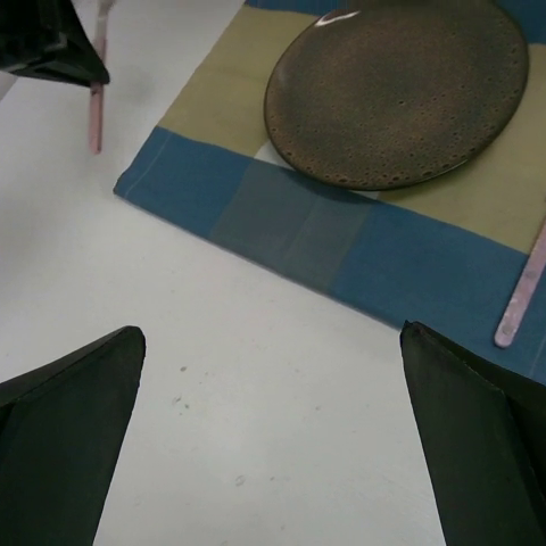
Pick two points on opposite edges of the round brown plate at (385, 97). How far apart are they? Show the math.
Actual span: about 23.8 cm
Opposite edges: (265, 94), (521, 94)
Apparent span = 521 - 265 = 256 px
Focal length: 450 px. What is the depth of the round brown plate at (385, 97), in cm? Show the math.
Distance from the camera = focal length * actual span / apparent span = 450 * 23.8 / 256 = 41.8 cm
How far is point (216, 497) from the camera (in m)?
0.351
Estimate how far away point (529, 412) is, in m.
0.074
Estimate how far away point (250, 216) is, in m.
0.433
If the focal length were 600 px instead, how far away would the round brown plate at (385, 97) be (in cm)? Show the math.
Distance from the camera = focal length * actual span / apparent span = 600 * 23.8 / 256 = 55.8 cm
